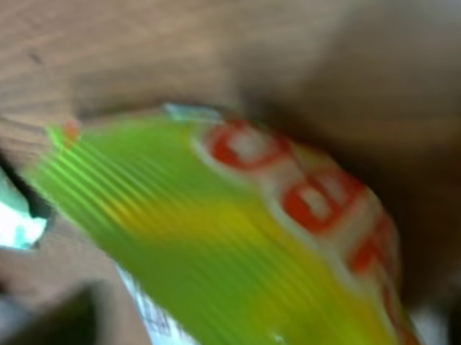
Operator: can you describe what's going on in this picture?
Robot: it's a blurry close-up of a green and yellow packet with big red lettering outlined in white, on a brown wood-look surface. there's a bit of something pale mint green at the left edge, and some dark, blurry shapes near the bottom corners.
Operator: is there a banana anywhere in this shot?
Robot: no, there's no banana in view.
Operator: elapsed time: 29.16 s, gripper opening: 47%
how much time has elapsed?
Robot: 29.16 s
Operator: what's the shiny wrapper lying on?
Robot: it's lying on a brown surface that looks like wood.
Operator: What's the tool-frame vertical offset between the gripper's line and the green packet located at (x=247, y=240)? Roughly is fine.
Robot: The gripper's vertical error to the green packet located at (x=247, y=240), expressed in its own frame, is 22 millimetres up.
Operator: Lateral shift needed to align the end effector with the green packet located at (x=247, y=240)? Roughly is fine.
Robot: To line the gripper up with the green packet located at (x=247, y=240), it needs to move 4 millimetres to the left.
